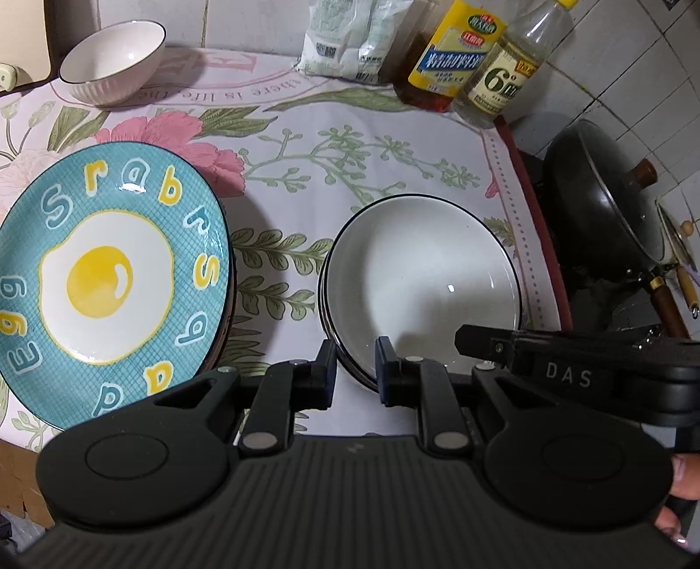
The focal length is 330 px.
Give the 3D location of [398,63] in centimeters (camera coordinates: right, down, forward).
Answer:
(5.8, -26.4, 35.3)

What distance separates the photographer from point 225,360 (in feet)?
0.67

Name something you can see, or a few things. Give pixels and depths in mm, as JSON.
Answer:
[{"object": "small white ribbed bowl", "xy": [111, 61], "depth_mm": 226}, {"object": "teal egg plate", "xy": [109, 280], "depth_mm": 173}]

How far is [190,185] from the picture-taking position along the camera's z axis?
0.638ft

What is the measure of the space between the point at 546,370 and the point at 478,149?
1.161 feet

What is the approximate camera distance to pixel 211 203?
0.625 ft

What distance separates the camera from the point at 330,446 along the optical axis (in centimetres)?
5.9

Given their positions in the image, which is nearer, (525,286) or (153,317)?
(153,317)

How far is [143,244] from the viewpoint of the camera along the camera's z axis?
188 millimetres

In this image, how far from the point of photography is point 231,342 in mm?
210

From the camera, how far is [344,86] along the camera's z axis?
34.2 centimetres

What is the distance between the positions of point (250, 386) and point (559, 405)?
0.281 feet

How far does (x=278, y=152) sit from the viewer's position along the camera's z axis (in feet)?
0.92

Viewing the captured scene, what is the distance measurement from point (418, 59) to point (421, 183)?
0.529 feet

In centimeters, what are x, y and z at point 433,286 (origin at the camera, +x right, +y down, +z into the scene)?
(5.0, 0.9, 19.9)

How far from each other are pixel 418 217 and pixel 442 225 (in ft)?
0.05

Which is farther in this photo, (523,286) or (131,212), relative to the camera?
(523,286)

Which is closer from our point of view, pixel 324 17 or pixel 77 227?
pixel 77 227
